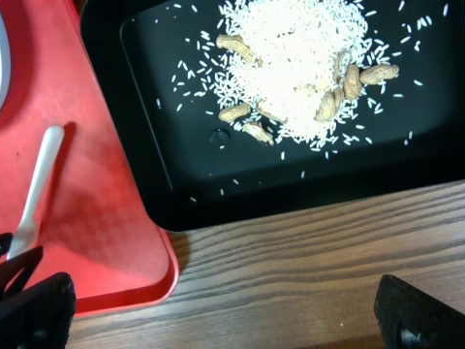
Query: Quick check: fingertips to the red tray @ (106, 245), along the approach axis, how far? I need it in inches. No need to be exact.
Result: 8 inches.
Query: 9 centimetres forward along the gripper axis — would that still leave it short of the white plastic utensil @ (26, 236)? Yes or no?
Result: Yes.
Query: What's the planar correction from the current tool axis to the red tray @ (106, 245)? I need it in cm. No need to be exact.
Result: 12 centimetres left, 13 centimetres down.
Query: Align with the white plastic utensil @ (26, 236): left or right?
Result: Left.
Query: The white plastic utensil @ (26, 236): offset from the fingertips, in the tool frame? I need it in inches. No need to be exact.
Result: 8 inches left, 5 inches down, 7 inches forward.
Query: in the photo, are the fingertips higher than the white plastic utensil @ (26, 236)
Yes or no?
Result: No.
